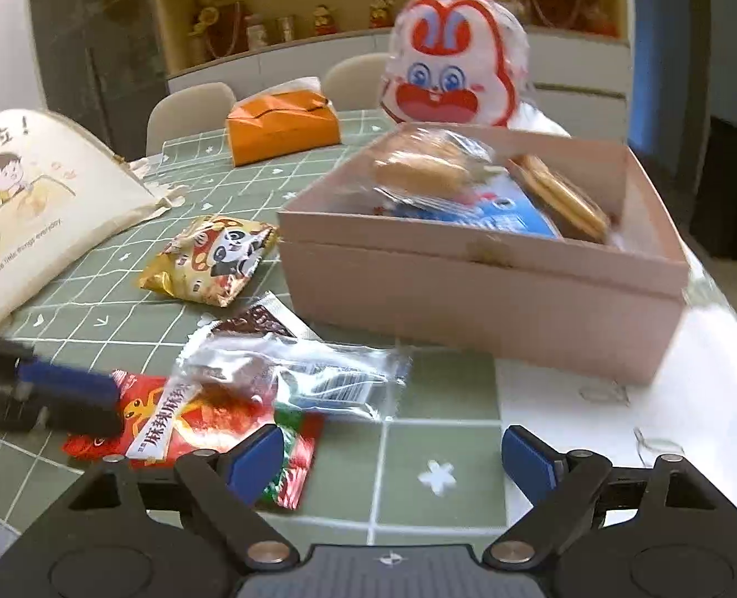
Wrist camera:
I need the actual distance from pixel x=693, y=56 to pixel x=618, y=432, not the on-screen one.
Answer:
About 308.6cm.
i need the depth for pixel x=346, y=66
Answer:
About 100.5cm.
Distance of pixel x=618, y=432 from the lens?
Answer:
About 14.6cm.
Along the viewing direction, how far away is pixel x=687, y=238?
Answer:
About 172.1cm.
What's the camera depth reading for pixel x=194, y=328?
Answer:
About 24.2cm.
Tell me how far into the scene pixel x=187, y=55 sits, measured from the camera.
Answer:
About 136.1cm.
distance camera pixel x=651, y=416
Answer:
About 14.9cm.
In this picture, how far from the camera is pixel x=693, y=56?
Answer:
About 173.0cm.
